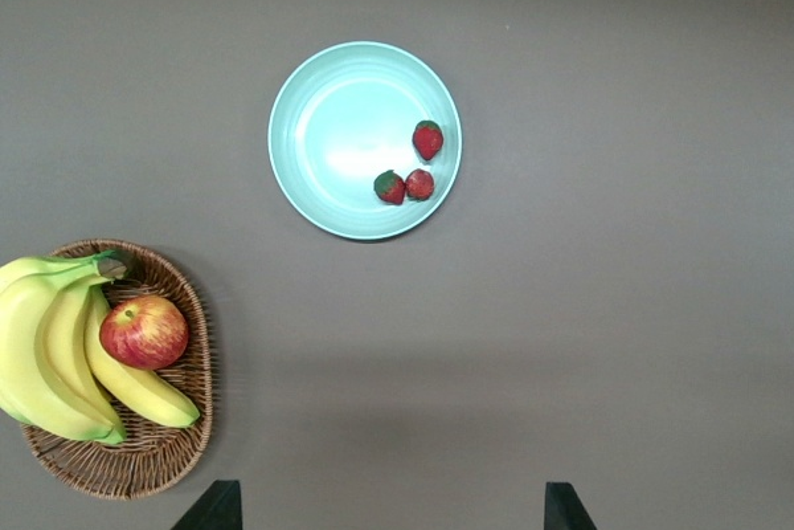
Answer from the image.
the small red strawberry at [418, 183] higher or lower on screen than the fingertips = higher
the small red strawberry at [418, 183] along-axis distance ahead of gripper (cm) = 37.2
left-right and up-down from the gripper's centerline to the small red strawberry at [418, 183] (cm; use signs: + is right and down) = (+0.1, -14.7)
